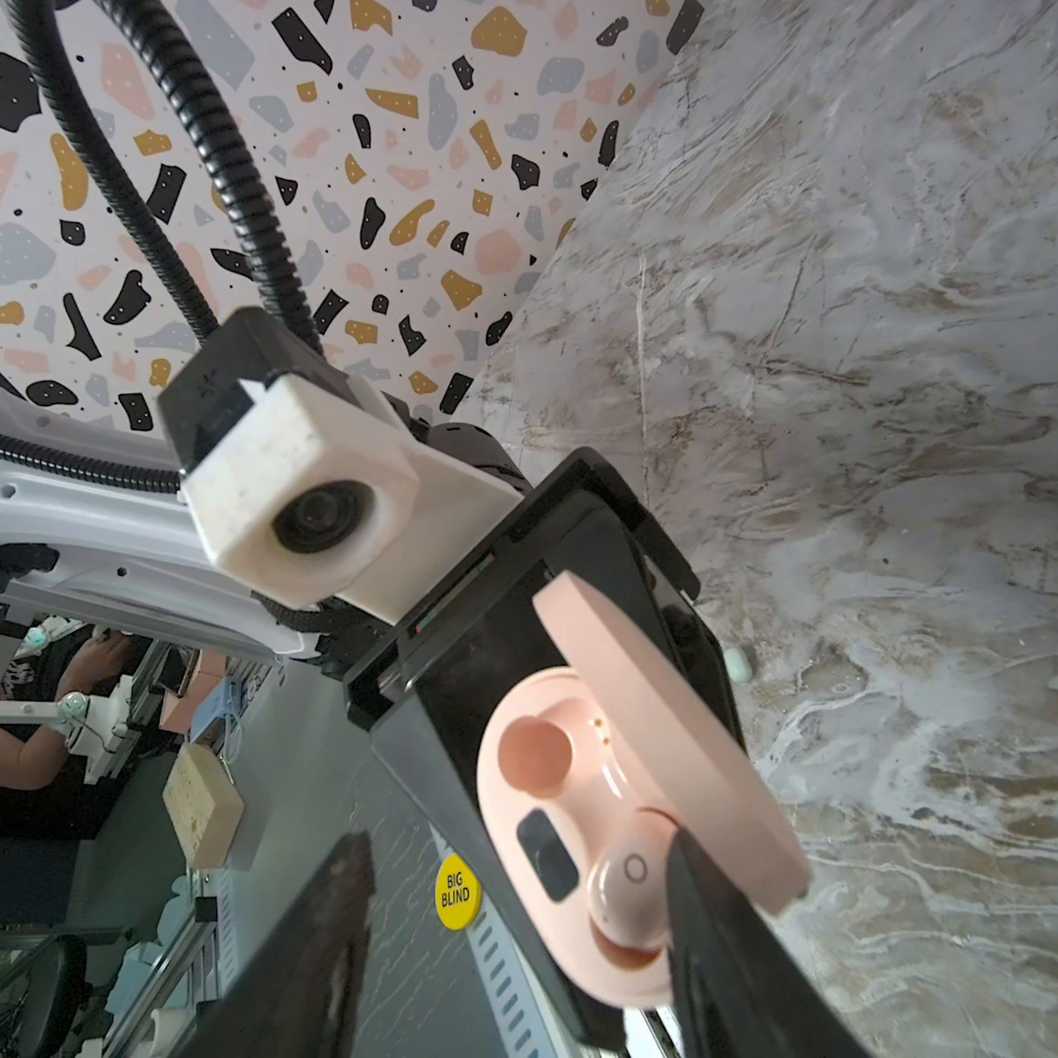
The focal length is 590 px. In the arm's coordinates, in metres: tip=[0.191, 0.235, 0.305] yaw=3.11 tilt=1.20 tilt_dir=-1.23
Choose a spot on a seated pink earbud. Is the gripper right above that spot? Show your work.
Seated pink earbud: pixel (629, 878)
Going straight down, the gripper lands at: (601, 871)
Gap right in the picture ≈ 0.005 m
Gap up in the picture ≈ -0.001 m
Picture right, in the arm's axes = (cos(yaw), sin(yaw)) = (cos(3.11), sin(3.11)) = (-1.000, 0.032)
Picture up, in the arm's axes = (-sin(yaw), cos(yaw)) = (-0.032, -1.000)
Move = gap right · picture right + gap up · picture up = 0.005 · (-1.000, 0.032) + (-0.001) · (-0.032, -1.000) = (-0.005, 0.001) m
Goal = tip + move = (0.191, 0.235) + (-0.005, 0.001) = (0.186, 0.236) m
Length of the move = √((-0.005)² + 0.001²) = 0.005 m
Lined up (within 0.02 m)? 0.005 < 0.02, so yes
